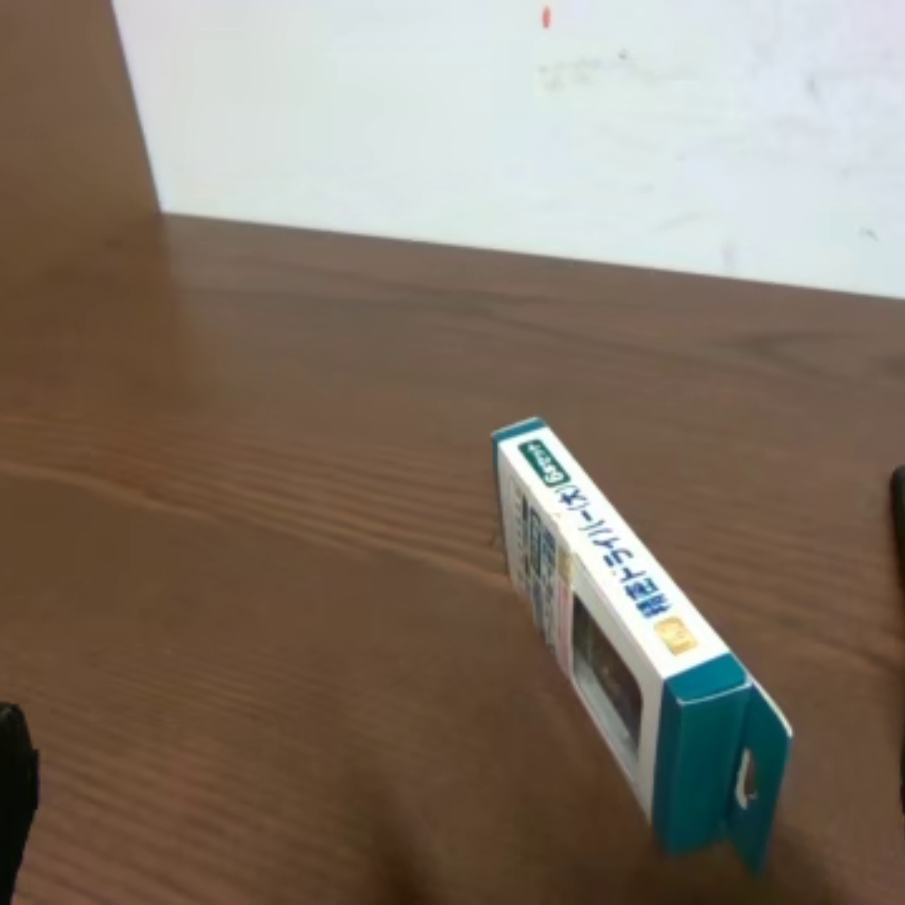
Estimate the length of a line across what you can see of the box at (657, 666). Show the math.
Real size ≈ 15.8 cm
Edges: (520, 424), (764, 855)
Size in pixels = √((764 − 520)² + (855 − 424)²) = 495 px
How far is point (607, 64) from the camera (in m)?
0.55
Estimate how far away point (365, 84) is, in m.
0.61
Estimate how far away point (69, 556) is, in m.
0.36
